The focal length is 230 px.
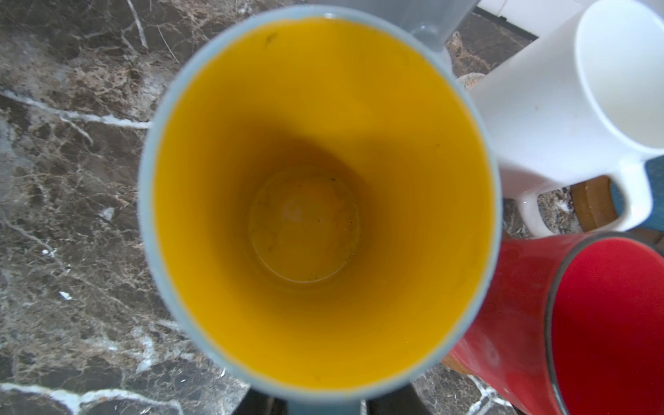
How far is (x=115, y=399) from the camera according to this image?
0.139m

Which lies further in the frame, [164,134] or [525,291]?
[525,291]

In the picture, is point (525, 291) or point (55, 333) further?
point (55, 333)

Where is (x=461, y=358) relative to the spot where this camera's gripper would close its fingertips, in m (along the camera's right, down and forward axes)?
(0.082, 0.035, 0.048)

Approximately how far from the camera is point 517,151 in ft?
0.475

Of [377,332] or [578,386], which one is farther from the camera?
[578,386]

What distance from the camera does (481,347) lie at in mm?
117

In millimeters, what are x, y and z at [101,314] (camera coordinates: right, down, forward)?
(-140, 62, 143)

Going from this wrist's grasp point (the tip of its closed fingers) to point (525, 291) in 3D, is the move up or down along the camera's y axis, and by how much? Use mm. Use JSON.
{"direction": "up", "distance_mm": 17}

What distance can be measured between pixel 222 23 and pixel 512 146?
0.225m

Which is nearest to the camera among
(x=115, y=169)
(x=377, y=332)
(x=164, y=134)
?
(x=164, y=134)

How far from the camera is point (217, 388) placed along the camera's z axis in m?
0.148

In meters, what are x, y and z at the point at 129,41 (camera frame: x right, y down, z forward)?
(-0.145, -0.113, 0.168)

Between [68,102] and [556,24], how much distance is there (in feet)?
1.490

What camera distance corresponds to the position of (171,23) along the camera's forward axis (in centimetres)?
17.6

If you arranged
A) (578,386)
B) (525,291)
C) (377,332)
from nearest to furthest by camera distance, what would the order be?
(377,332)
(525,291)
(578,386)

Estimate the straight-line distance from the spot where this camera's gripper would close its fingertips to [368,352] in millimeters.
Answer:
38

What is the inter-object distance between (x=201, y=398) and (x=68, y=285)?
10.5cm

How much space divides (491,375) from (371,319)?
0.090 m

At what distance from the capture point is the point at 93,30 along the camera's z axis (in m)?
0.165

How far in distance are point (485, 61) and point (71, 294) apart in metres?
0.367

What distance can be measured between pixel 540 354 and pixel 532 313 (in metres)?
0.014

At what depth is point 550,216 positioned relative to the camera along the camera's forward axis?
21.4cm

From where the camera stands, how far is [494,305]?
0.363 feet

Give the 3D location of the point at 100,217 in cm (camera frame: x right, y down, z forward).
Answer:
(-14.8, 0.6, 15.0)

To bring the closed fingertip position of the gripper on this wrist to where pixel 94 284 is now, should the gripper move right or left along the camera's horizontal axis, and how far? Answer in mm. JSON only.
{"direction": "left", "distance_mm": 146}

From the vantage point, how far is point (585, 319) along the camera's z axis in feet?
0.441
